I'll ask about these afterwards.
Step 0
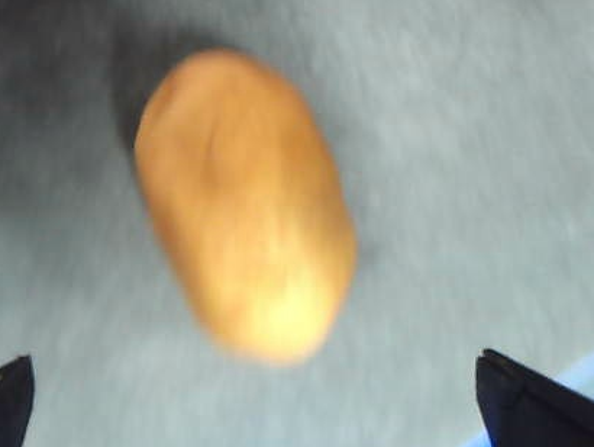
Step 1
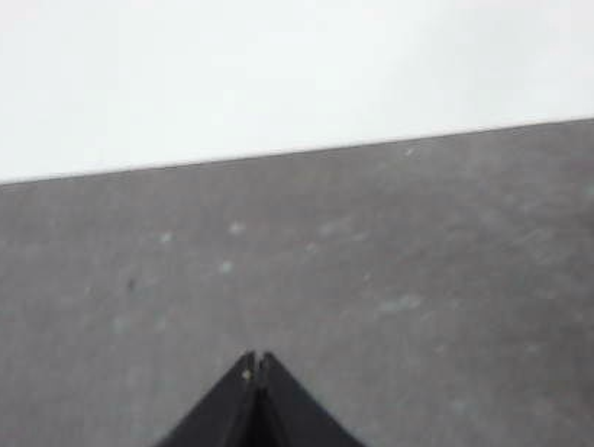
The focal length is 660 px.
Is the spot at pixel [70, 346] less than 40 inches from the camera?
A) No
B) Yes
B
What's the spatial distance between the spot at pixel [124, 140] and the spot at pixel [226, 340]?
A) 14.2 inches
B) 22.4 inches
A
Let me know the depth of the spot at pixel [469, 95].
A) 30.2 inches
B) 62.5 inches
A
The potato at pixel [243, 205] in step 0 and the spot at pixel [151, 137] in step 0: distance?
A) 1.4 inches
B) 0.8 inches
A
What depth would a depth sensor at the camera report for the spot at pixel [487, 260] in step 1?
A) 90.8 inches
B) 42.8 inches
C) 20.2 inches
C
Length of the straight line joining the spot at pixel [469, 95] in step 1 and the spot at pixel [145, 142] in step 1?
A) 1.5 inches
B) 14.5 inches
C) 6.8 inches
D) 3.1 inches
B
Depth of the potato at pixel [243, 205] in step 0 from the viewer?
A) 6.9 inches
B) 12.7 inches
A
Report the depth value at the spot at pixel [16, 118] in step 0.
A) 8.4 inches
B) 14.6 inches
A
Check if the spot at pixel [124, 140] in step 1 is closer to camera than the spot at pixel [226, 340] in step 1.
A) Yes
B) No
B
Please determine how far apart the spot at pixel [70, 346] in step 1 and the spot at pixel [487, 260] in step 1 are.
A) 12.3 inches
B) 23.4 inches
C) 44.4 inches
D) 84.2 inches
A
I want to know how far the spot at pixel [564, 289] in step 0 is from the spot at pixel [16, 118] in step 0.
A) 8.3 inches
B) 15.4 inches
A
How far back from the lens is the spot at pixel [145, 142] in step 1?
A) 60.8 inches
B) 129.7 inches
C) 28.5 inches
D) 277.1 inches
C
